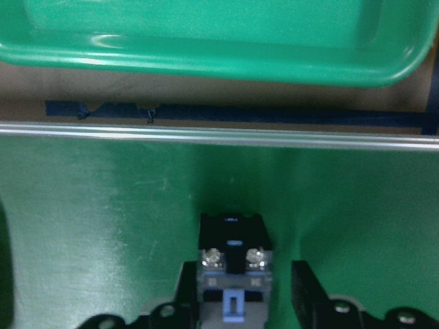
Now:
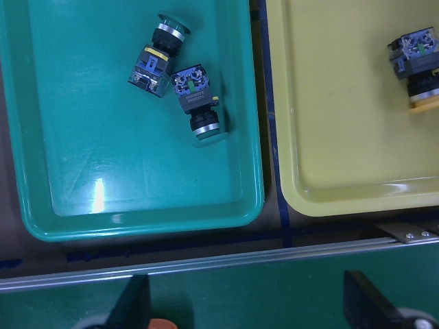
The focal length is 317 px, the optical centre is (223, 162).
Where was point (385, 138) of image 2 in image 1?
out of view
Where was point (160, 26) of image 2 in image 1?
out of view
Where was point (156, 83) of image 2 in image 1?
out of view
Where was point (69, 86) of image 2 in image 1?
out of view
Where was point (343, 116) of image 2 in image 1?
out of view
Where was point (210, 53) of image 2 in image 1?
out of view
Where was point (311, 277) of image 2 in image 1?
out of view
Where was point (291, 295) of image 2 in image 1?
out of view
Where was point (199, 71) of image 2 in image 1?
out of view
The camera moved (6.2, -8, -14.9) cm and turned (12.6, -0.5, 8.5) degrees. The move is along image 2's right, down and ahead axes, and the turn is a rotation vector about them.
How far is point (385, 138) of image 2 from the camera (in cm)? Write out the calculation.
Match in image 1: out of view, so can't triangulate
Depth: about 34.3 cm
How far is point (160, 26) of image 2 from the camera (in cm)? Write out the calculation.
Match in image 1: out of view, so can't triangulate
Depth: about 30.5 cm
